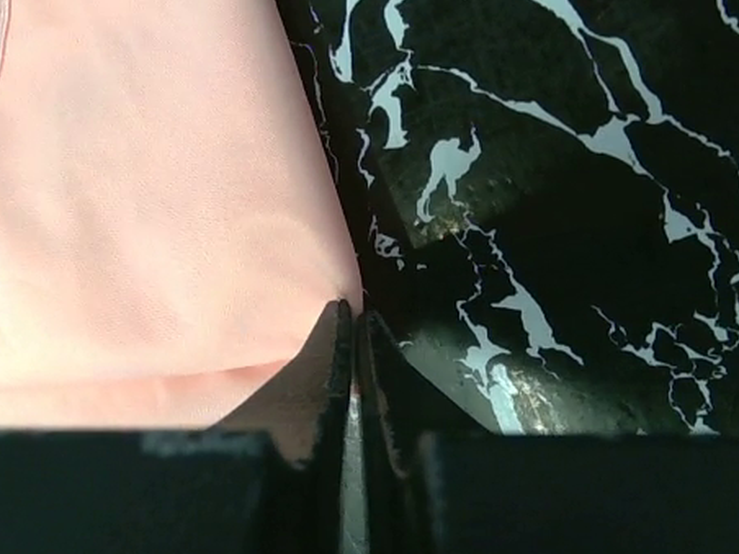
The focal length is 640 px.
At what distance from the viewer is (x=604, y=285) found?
0.436ft

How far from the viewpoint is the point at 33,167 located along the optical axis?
0.200 m

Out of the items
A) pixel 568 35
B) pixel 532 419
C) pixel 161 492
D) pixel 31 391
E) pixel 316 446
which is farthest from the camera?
pixel 31 391

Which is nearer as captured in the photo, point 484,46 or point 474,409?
point 484,46

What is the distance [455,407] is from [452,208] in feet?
0.208

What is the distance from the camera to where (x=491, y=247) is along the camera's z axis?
142 millimetres

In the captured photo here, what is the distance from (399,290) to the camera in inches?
6.18

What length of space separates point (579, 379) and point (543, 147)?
5.1 centimetres

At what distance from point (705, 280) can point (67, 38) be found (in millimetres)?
178

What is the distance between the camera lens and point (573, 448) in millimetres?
35

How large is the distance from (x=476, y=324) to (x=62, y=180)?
0.134m

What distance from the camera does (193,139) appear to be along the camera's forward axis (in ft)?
0.544

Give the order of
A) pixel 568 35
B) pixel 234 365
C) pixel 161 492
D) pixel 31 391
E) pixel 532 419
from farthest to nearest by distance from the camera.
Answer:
pixel 31 391 > pixel 234 365 > pixel 532 419 > pixel 568 35 > pixel 161 492

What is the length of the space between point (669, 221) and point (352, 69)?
75 millimetres

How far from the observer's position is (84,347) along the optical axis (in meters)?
0.205

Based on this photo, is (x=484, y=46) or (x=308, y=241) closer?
(x=484, y=46)

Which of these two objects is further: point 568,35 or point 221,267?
point 221,267

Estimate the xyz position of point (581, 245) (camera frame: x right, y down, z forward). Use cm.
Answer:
(4.4, -0.6, 13.3)

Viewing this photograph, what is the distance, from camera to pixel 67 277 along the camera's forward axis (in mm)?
200

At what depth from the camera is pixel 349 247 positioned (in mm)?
153

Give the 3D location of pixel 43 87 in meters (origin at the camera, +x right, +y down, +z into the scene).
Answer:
(-0.101, -0.058, 0.192)

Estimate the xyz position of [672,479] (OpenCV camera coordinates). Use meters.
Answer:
(0.016, 0.010, 0.034)
